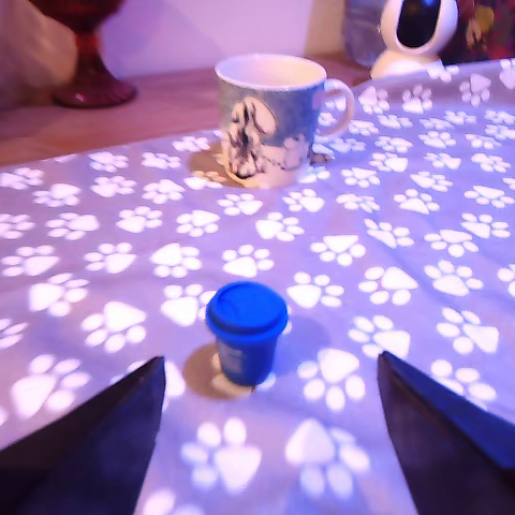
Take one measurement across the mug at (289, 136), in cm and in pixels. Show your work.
Real size: about 10.5 cm
Endpoints: (282, 55), (293, 182)
Size in the image = sqrt((293 - 282)^2 + (182 - 55)^2) = 127 px
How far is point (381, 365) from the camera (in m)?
0.122
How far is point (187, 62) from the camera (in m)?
0.634
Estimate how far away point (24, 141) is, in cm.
44.3
